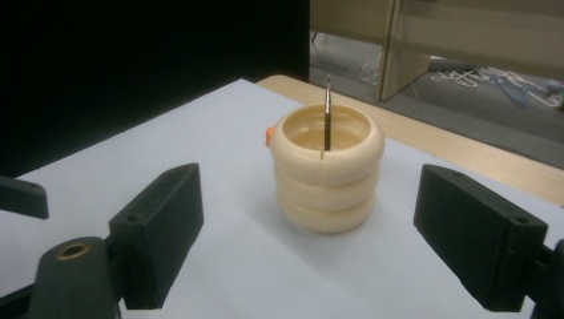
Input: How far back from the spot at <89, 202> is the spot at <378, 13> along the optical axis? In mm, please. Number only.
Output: 1272
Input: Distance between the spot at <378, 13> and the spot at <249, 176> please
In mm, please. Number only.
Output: 1621
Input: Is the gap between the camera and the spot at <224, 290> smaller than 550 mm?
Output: Yes
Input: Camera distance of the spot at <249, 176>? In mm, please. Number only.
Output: 366
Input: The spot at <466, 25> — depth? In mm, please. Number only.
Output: 1356
